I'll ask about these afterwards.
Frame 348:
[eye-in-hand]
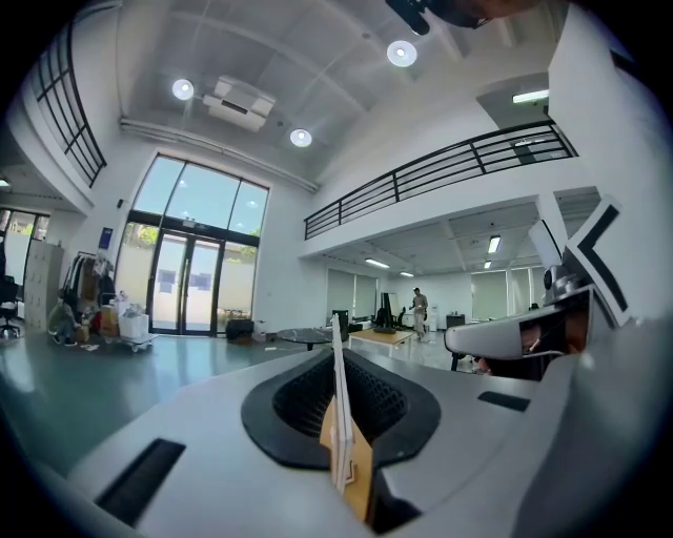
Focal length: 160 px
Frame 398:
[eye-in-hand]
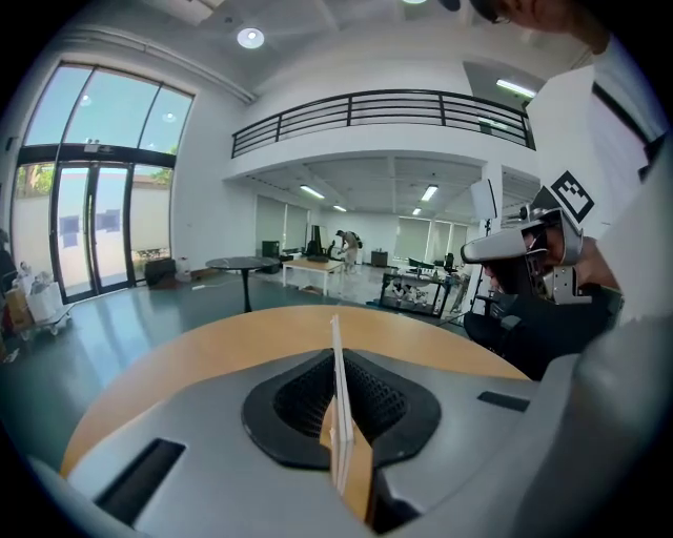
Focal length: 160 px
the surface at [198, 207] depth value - 267 cm
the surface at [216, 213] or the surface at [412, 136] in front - The surface at [412, 136]
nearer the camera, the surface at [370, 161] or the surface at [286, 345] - The surface at [286, 345]
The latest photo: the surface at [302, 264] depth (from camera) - 294 cm
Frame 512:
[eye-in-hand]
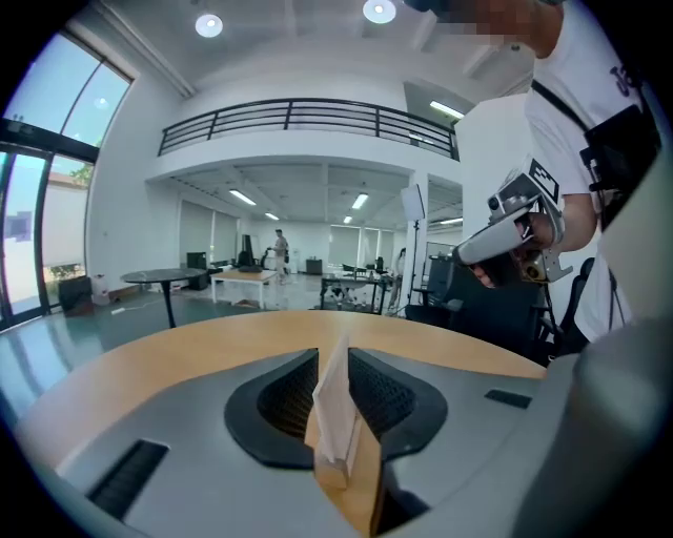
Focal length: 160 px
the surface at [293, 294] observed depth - 409 cm
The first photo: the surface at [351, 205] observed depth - 341 cm
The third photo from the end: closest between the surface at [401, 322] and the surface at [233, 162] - The surface at [233, 162]
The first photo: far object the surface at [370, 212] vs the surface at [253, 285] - The surface at [253, 285]
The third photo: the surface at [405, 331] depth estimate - 42 cm
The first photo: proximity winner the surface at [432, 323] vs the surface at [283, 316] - The surface at [283, 316]
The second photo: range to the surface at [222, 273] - 335 cm
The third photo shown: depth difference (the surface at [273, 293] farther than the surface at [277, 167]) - 140 cm
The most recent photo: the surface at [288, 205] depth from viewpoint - 473 cm
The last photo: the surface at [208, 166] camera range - 191 cm
